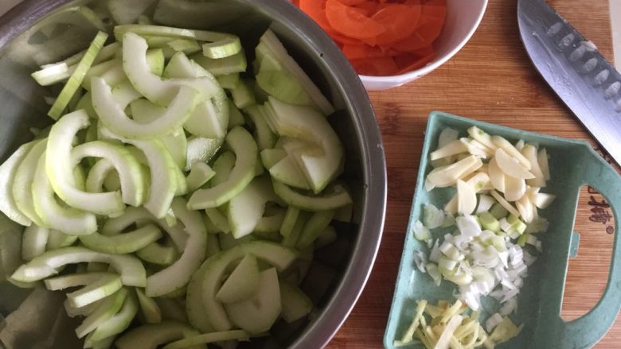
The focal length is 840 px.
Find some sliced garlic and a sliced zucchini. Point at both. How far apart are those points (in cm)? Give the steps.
Sliced garlic: pixel (454, 172), depth ~ 46.2 cm
Sliced zucchini: pixel (81, 255), depth ~ 41.4 cm
Gap in the image plane ~ 19.7 cm
Depth gap = 46.2 - 41.4 = 4.8 cm
Total distance = sqrt(gap in the image plane**2 + depth gap**2) = sqrt(19.7**2 + 4.8**2) = 20.3 cm
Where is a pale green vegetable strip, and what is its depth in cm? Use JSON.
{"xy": [77, 76], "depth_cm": 41.2}
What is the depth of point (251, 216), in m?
0.415
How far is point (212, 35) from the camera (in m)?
0.426
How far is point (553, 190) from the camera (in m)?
0.493
